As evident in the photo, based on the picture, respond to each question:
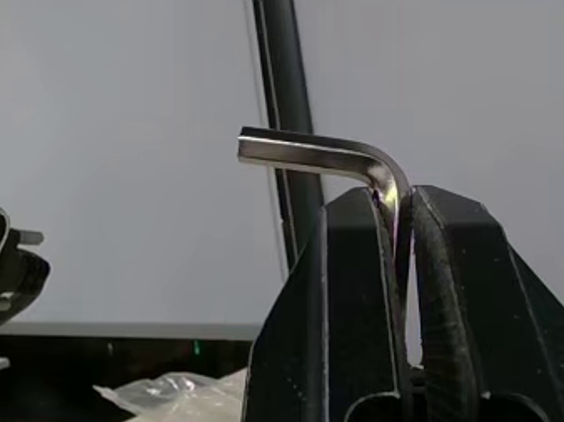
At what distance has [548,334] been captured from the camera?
64 mm

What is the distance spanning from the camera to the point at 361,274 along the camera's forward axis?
7.1 centimetres

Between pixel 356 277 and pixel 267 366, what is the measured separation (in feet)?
0.05

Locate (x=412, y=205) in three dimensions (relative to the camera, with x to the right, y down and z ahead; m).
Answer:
(0.019, -0.001, 0.093)

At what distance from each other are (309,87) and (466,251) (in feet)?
2.77

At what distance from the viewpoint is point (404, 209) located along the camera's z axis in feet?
0.31

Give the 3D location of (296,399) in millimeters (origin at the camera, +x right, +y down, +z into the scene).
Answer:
(1, 17, 61)

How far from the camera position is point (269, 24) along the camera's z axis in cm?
91.5

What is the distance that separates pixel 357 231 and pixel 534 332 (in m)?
0.02

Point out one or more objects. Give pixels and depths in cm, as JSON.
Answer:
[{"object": "loose hex key", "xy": [361, 169], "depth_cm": 10.0}]

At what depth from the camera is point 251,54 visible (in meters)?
0.95

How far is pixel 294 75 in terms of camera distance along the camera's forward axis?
908mm

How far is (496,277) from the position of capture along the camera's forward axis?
0.07 meters

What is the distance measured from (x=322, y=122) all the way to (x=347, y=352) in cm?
84.8

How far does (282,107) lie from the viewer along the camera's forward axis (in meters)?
0.93
